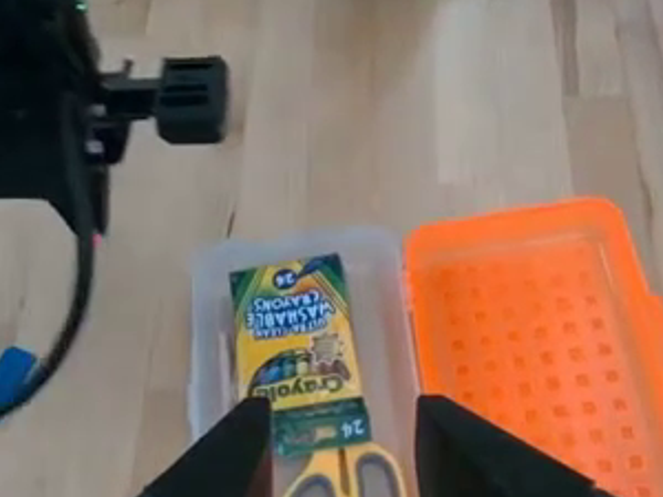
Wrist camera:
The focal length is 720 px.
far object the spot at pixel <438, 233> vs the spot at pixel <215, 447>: the spot at pixel <438, 233>
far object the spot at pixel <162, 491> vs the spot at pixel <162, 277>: the spot at pixel <162, 277>
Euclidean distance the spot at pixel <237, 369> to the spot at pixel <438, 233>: 158 millimeters
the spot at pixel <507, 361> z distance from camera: 446 millimeters
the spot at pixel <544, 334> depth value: 452 millimeters
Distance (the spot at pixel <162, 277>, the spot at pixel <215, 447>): 417 millimeters
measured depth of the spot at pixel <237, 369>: 418 millimeters
